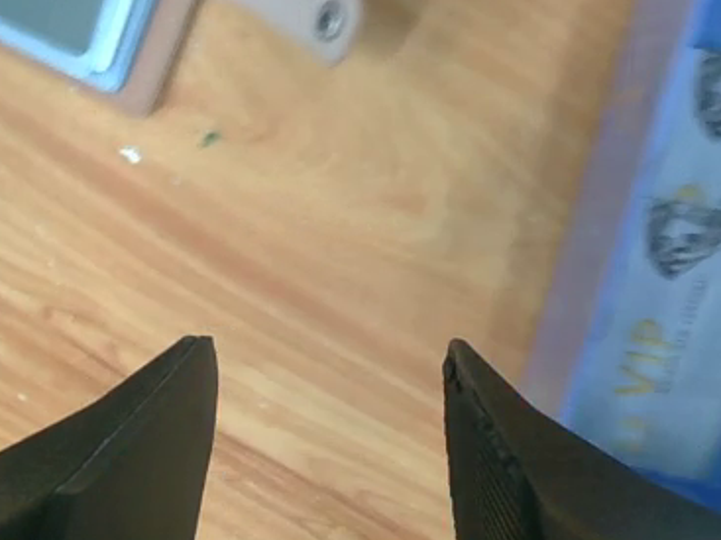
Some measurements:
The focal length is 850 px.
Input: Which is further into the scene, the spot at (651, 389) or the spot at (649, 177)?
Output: The spot at (651, 389)
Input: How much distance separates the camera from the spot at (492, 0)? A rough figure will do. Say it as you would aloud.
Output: Nine inches
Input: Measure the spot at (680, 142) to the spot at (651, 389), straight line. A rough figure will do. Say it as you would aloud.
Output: Three inches
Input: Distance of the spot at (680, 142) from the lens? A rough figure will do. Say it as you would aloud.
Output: Nine inches
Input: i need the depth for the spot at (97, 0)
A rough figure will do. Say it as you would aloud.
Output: Nine inches
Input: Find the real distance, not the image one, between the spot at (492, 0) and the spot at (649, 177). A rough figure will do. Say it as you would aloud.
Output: Three inches
